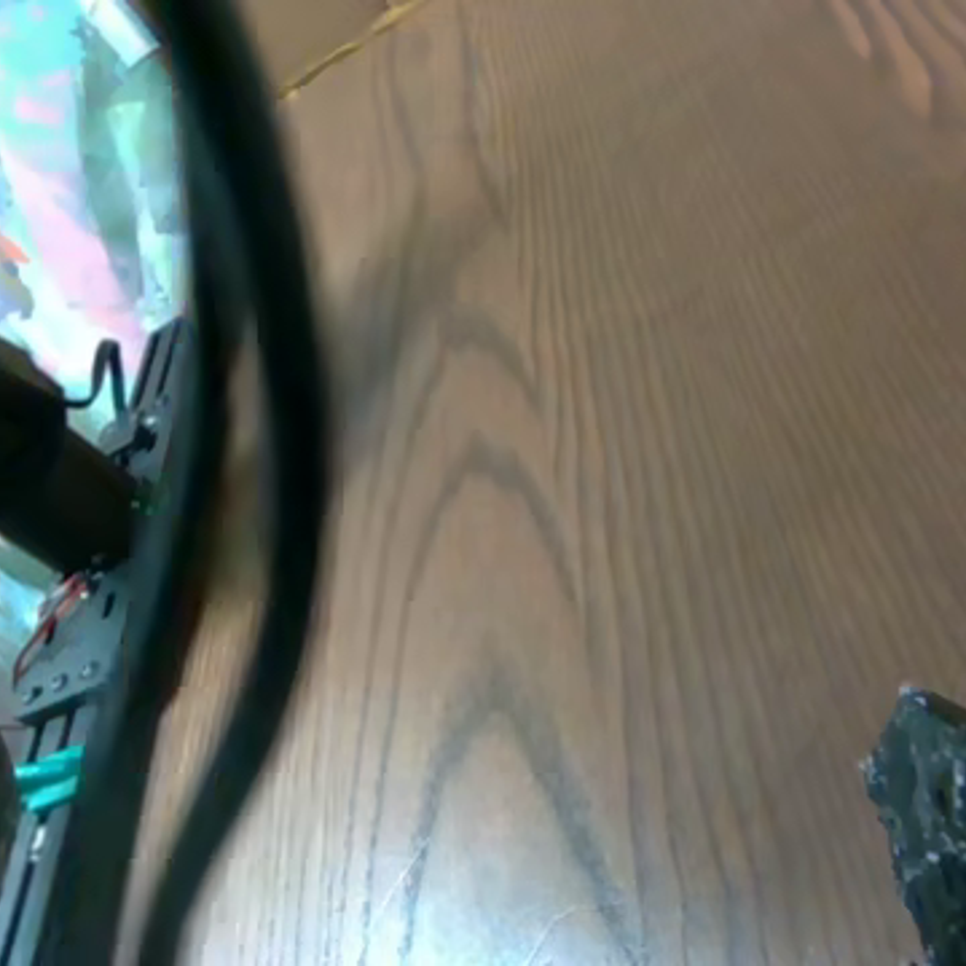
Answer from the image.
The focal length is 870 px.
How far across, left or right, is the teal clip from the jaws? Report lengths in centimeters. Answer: 15.6 cm to the left, more or less.
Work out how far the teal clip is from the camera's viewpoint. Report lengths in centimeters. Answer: About 36.0 cm from the camera.
